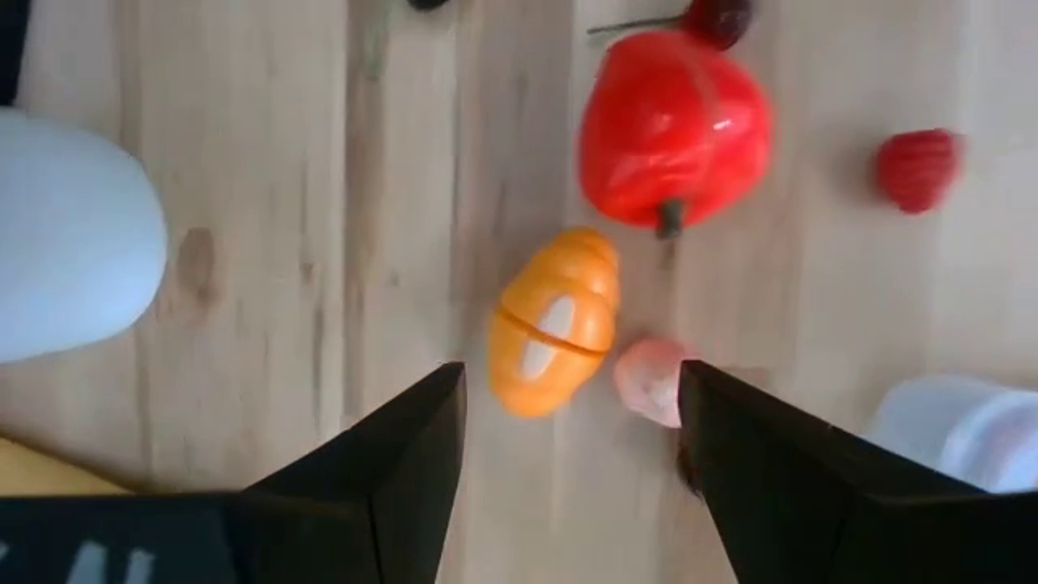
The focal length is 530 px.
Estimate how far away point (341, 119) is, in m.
0.21
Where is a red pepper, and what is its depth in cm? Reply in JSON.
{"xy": [675, 130], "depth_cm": 14.4}
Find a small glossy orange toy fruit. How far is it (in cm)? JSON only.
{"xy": [553, 323], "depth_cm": 17.1}
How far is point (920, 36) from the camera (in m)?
0.18
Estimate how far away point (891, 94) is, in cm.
18.3
